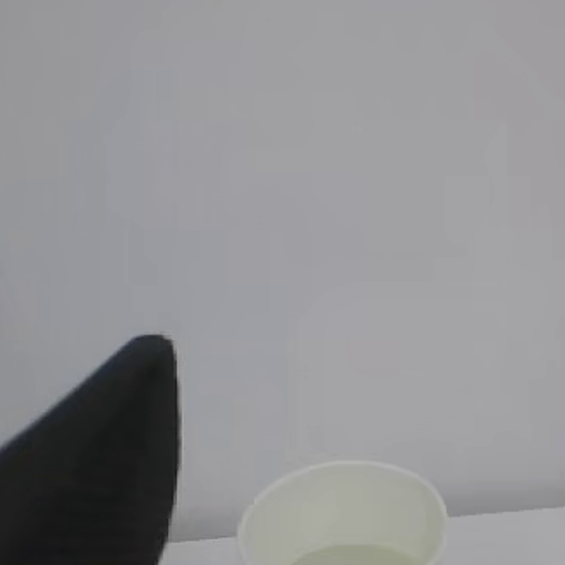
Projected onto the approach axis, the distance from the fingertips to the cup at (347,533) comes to 0.204 metres.
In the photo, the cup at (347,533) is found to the left of the gripper.
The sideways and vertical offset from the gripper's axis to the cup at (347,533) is 0.011 metres to the left and 0.221 metres down.
